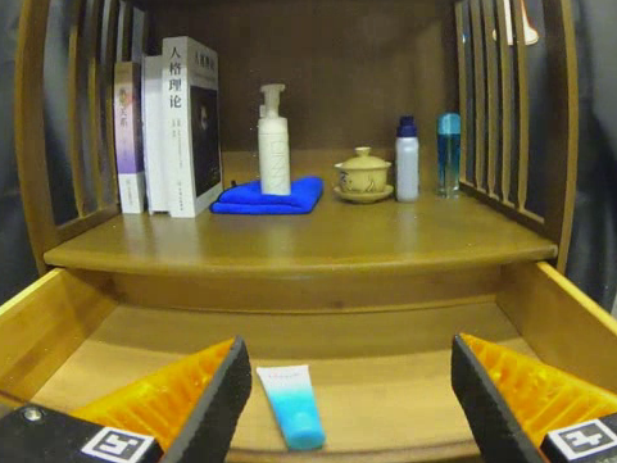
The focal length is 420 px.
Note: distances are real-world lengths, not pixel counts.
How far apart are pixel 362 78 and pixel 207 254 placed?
0.429 metres

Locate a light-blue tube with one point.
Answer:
(291, 408)

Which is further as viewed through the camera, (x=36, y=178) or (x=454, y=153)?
(x=454, y=153)

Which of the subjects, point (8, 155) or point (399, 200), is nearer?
point (399, 200)

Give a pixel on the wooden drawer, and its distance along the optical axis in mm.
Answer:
(49,337), 356 mm

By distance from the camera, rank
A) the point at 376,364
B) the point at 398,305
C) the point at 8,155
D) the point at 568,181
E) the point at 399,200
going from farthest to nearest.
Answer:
the point at 8,155, the point at 399,200, the point at 398,305, the point at 376,364, the point at 568,181

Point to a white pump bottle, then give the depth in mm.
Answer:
[273, 144], 576 mm

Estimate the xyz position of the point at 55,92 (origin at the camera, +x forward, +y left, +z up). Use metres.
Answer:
(0.870, 0.651, 0.366)

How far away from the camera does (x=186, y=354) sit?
1.361 ft

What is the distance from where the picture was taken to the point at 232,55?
0.625m

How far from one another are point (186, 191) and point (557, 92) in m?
0.455

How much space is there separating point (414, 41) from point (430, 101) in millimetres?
121

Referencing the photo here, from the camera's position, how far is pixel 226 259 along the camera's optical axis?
39.0cm

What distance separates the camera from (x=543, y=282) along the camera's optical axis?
349 mm

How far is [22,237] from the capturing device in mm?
862

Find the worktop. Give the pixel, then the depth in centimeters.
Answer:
[332,237], 44.8 centimeters

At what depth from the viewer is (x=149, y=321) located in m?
0.473

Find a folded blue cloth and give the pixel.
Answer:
(261,203)

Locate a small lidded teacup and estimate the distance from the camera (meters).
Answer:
[362,177], 0.572 meters

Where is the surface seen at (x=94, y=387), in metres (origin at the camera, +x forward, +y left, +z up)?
(0.348, 0.210, -0.184)

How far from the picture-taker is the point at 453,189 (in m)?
0.603

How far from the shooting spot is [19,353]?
0.307m

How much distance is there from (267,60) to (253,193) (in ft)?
0.843
